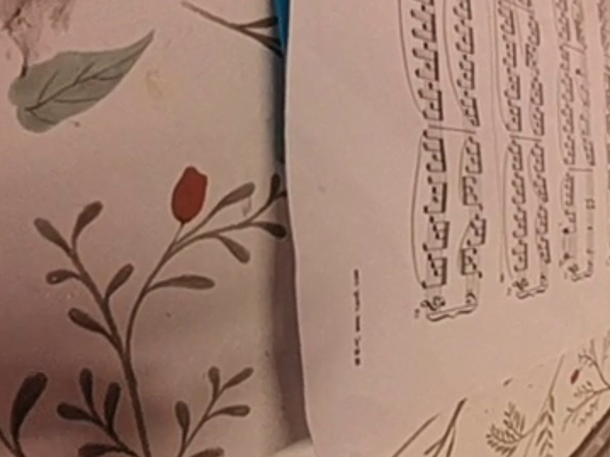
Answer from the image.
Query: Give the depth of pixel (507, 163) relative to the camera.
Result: approx. 0.186 m
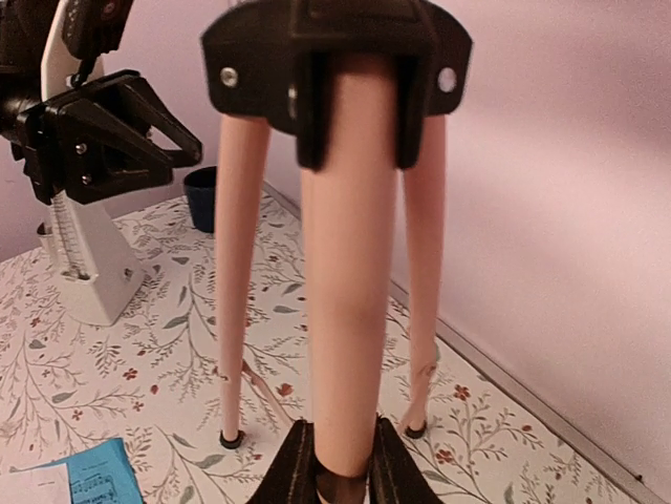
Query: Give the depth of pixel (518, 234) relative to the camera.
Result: approx. 0.312 m
